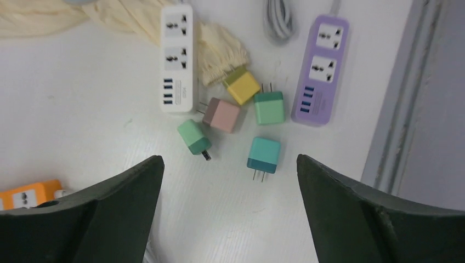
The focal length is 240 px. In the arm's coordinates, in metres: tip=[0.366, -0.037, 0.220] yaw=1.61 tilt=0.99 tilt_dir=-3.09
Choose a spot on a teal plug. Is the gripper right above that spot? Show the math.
Teal plug: pixel (263, 155)
Where the gripper would land: (234, 157)
Error right in the picture ≈ 0.041 m
Error up in the picture ≈ 0.002 m
Picture right, in the arm's axes = (cos(yaw), sin(yaw)) = (cos(1.61), sin(1.61)) = (-0.039, 0.999)
Picture up, in the arm's axes = (-sin(yaw), cos(yaw)) = (-0.999, -0.039)
Move = error right * picture right + error up * picture up = 0.041 * (-0.039, 0.999) + 0.002 * (-0.999, -0.039) = (-0.004, 0.041) m
New position = tip + move = (0.366, -0.037) + (-0.004, 0.041) = (0.362, 0.004) m
Distance to move = sqrt((-0.004)^2 + 0.041^2) = 0.041 m
Lined up (within 0.02 m)? 0.041 >= 0.02, so no
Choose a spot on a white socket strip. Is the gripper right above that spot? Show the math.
White socket strip: pixel (177, 57)
Where the gripper would land: (234, 157)
Error right in the picture ≈ -0.080 m
Error up in the picture ≈ 0.142 m
Picture right, in the arm's axes = (cos(yaw), sin(yaw)) = (cos(1.61), sin(1.61)) = (-0.039, 0.999)
Picture up, in the arm's axes = (-sin(yaw), cos(yaw)) = (-0.999, -0.039)
Move = error right * picture right + error up * picture up = -0.080 * (-0.039, 0.999) + 0.142 * (-0.999, -0.039) = (-0.139, -0.085) m
New position = tip + move = (0.366, -0.037) + (-0.139, -0.085) = (0.227, -0.122) m
Distance to move = sqrt((-0.139)^2 + (-0.085)^2) = 0.163 m
Lined up (within 0.02 m)? 0.163 >= 0.02, so no
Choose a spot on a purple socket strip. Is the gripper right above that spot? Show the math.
Purple socket strip: pixel (320, 68)
Where the gripper would land: (234, 157)
Error right in the picture ≈ 0.123 m
Error up in the picture ≈ 0.124 m
Picture right, in the arm's axes = (cos(yaw), sin(yaw)) = (cos(1.61), sin(1.61)) = (-0.039, 0.999)
Picture up, in the arm's axes = (-sin(yaw), cos(yaw)) = (-0.999, -0.039)
Move = error right * picture right + error up * picture up = 0.123 * (-0.039, 0.999) + 0.124 * (-0.999, -0.039) = (-0.129, 0.118) m
New position = tip + move = (0.366, -0.037) + (-0.129, 0.118) = (0.237, 0.081) m
Distance to move = sqrt((-0.129)^2 + 0.118^2) = 0.175 m
Lined up (within 0.02 m)? 0.175 >= 0.02, so no
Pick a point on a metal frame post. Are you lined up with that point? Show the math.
Metal frame post: pixel (403, 103)
Where the gripper would land: (234, 157)
Error right in the picture ≈ 0.264 m
Error up in the picture ≈ 0.082 m
Picture right, in the arm's axes = (cos(yaw), sin(yaw)) = (cos(1.61), sin(1.61)) = (-0.039, 0.999)
Picture up, in the arm's axes = (-sin(yaw), cos(yaw)) = (-0.999, -0.039)
Move = error right * picture right + error up * picture up = 0.264 * (-0.039, 0.999) + 0.082 * (-0.999, -0.039) = (-0.092, 0.261) m
New position = tip + move = (0.366, -0.037) + (-0.092, 0.261) = (0.274, 0.224) m
Distance to move = sqrt((-0.092)^2 + 0.261^2) = 0.277 m
Lined up (within 0.02 m)? 0.277 >= 0.02, so no
